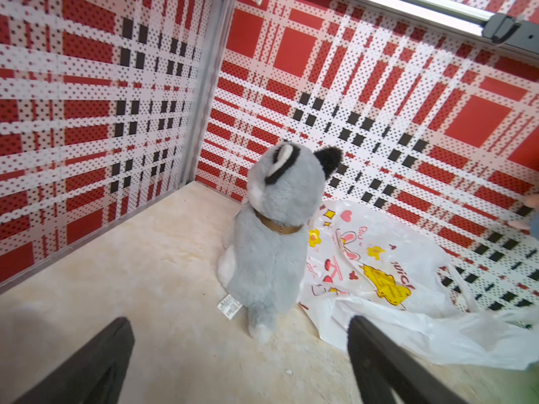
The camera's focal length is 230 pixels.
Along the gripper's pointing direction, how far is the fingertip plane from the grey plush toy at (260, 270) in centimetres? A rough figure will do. 17 centimetres
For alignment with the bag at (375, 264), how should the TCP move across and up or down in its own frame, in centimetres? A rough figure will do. 26 centimetres to the right / 21 centimetres down
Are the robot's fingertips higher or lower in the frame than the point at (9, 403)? higher
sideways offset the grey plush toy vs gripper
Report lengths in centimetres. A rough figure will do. 3 centimetres to the right
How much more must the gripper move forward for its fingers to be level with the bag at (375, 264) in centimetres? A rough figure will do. 27 centimetres
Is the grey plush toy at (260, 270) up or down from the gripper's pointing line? down
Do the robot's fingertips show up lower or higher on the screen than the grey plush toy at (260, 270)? lower
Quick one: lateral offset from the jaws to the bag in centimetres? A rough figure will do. 26 centimetres to the right
